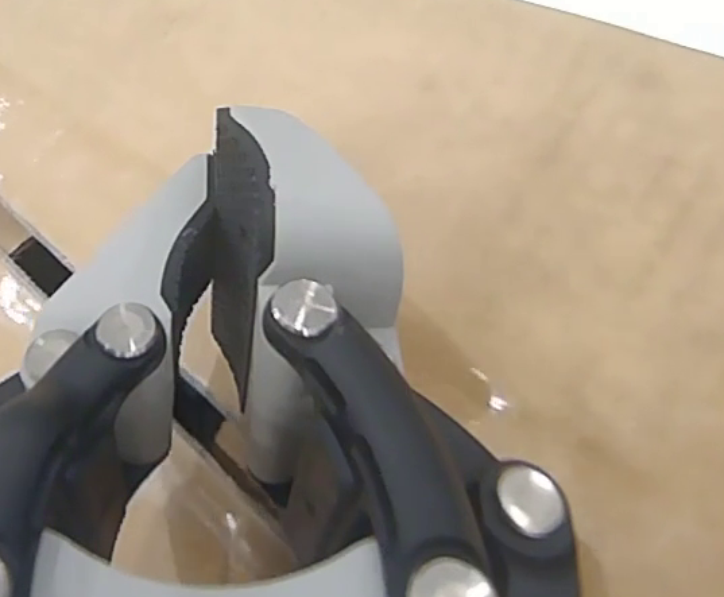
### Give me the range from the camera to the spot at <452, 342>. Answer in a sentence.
The spot at <452, 342> sits 0.125 m from the camera.

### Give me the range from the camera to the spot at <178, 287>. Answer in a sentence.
The spot at <178, 287> sits 0.094 m from the camera.

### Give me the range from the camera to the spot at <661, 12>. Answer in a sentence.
The spot at <661, 12> sits 0.319 m from the camera.

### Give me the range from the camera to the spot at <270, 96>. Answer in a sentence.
The spot at <270, 96> sits 0.154 m from the camera.

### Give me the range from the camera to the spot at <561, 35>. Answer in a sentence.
The spot at <561, 35> sits 0.140 m from the camera.

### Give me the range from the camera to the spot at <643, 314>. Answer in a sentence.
The spot at <643, 314> sits 0.120 m from the camera.

